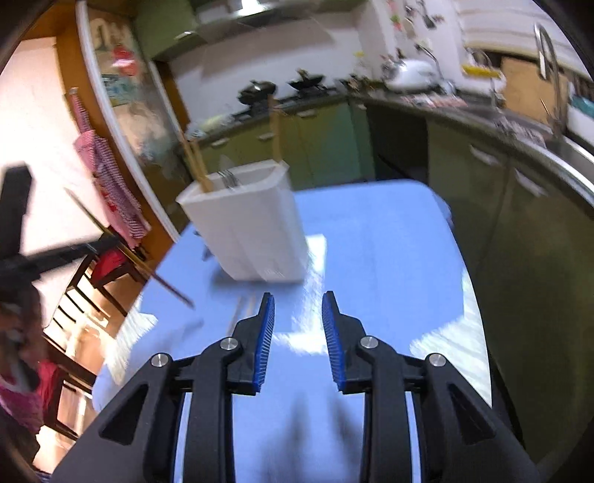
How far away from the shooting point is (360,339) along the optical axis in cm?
8.0

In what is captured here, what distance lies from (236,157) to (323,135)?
66.5 centimetres

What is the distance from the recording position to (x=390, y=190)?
0.439 meters

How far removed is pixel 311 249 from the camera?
37.4 cm

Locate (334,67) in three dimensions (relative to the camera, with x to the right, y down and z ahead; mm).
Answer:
(364, -1640, 1622)

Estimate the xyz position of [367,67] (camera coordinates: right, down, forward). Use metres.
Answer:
(0.662, -1.634, 1.552)

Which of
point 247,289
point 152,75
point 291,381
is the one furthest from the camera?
point 152,75

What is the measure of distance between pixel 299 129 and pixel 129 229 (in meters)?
1.307

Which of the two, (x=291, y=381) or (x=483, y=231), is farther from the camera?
(x=483, y=231)

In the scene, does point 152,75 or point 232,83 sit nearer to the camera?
point 152,75

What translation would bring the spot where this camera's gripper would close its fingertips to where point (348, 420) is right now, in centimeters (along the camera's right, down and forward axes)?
(5.1, 13.5, 4.2)

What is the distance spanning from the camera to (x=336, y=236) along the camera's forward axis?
381 mm

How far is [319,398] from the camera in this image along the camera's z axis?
0.198m

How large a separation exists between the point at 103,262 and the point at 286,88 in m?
2.101

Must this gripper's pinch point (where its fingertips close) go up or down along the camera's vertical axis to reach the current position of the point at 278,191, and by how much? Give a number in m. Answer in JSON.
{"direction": "up", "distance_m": 0.094}

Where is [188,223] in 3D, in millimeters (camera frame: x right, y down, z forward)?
(-729, -145, 1439)

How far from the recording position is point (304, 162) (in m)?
1.672

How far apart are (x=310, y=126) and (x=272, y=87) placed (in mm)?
448

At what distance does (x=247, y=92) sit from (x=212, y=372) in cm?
182.7

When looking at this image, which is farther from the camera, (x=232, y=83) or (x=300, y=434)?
(x=232, y=83)

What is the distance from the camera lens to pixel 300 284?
0.325 m

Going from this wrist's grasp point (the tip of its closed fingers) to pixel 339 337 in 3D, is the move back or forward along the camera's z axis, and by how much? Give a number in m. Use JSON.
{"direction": "back", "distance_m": 0.045}

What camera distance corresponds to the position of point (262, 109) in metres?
1.533

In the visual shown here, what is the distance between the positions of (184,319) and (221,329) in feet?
0.271

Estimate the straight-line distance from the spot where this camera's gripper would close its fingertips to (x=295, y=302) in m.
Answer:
0.178

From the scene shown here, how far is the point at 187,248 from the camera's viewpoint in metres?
0.494

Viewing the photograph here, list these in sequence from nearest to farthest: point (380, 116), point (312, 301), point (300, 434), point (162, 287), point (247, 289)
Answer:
point (300, 434) → point (312, 301) → point (247, 289) → point (162, 287) → point (380, 116)
